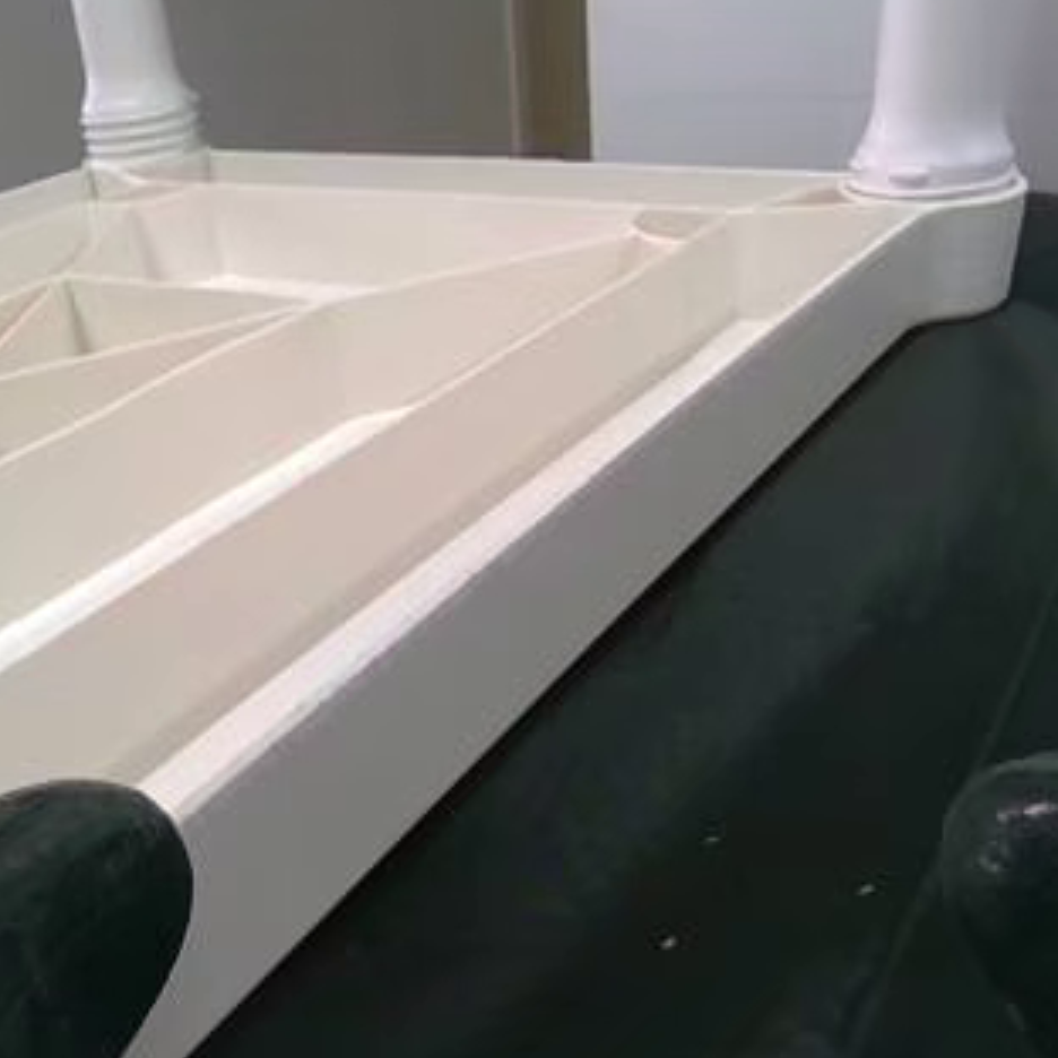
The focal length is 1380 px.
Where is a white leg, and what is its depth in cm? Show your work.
Location: (934, 144)
Edge pixels: (881, 42), (1013, 47)
Apparent size = √((1013 - 881)² + (47 - 42)²) = 132 px
Real size ≈ 3.5 cm
Depth = focal length · real size / apparent size = 1380 · 3.5 / 132 = 36.6 cm
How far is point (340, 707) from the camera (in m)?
0.172
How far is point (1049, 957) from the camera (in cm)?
8.8
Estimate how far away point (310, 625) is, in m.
0.200
